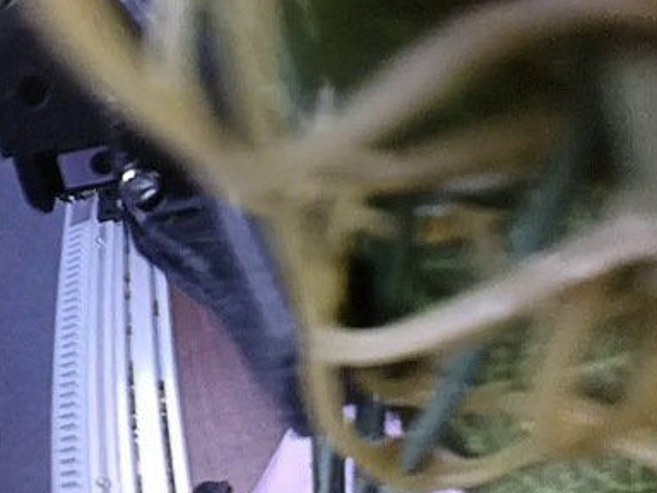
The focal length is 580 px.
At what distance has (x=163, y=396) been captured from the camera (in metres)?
0.472

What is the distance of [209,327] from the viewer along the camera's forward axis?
0.503 m

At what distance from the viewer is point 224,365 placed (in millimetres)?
476

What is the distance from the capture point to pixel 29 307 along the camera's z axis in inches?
22.30

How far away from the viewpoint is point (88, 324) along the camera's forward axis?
535 mm

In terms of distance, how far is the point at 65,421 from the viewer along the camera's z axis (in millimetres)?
471

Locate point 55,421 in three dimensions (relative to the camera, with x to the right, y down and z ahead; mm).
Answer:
(-246, 163, 473)

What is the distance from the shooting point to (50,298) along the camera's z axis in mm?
566

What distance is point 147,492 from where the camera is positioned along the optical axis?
419 mm

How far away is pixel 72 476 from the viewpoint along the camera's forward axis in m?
0.437

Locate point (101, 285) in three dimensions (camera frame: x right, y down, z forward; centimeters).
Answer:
(-23.0, 4.2, 56.0)

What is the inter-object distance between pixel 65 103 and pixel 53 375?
47.4 cm

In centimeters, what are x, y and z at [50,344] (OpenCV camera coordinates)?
(-27.6, 10.2, 52.9)
